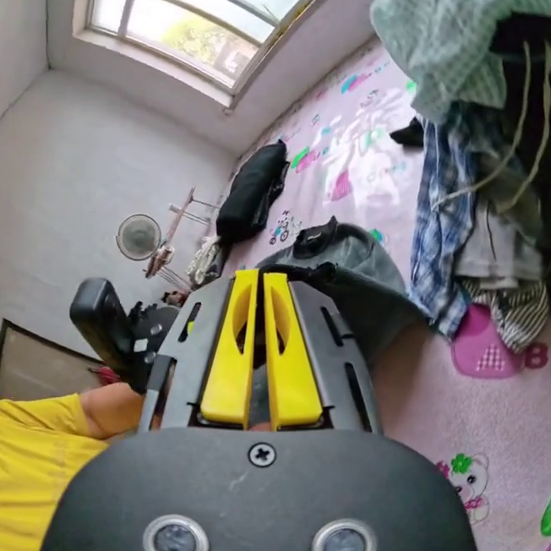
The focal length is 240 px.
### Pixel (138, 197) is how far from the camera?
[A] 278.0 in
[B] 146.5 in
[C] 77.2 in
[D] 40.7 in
C

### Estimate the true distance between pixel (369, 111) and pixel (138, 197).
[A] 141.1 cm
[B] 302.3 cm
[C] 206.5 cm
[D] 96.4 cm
C

